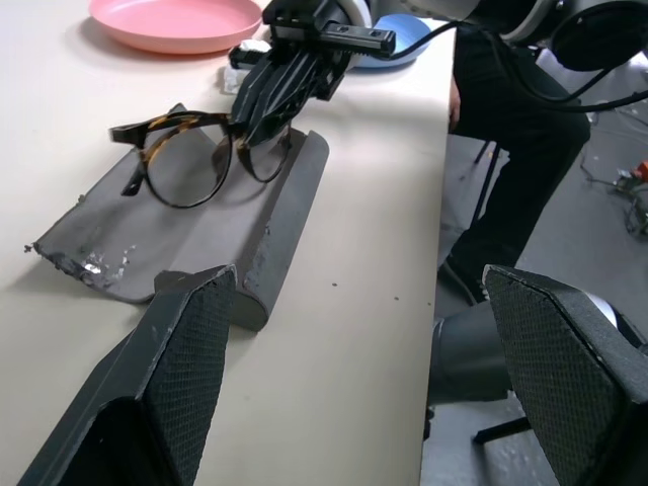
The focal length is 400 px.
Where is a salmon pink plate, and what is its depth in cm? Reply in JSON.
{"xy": [198, 19], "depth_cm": 50.6}
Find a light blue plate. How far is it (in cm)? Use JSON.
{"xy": [408, 27], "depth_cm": 55.6}
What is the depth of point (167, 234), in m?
0.238
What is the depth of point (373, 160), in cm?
32.3
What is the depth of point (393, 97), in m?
0.417
